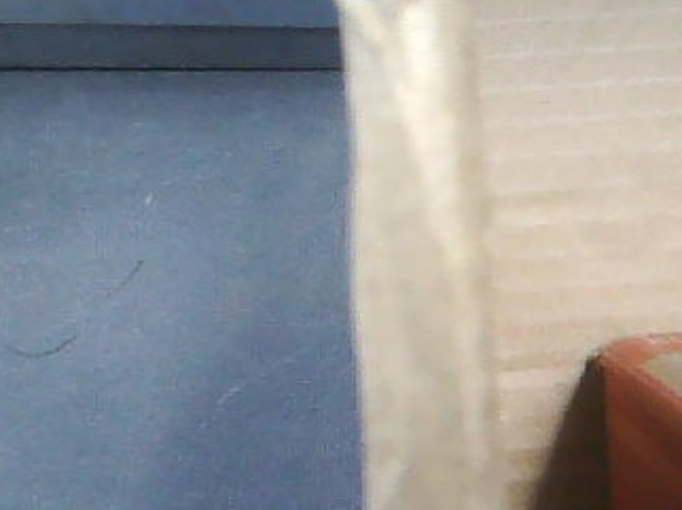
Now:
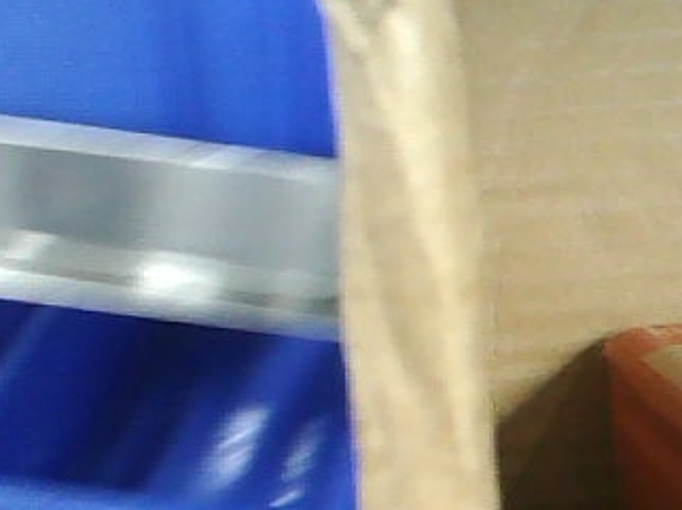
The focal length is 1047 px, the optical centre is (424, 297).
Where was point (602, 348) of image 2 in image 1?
[599, 356]
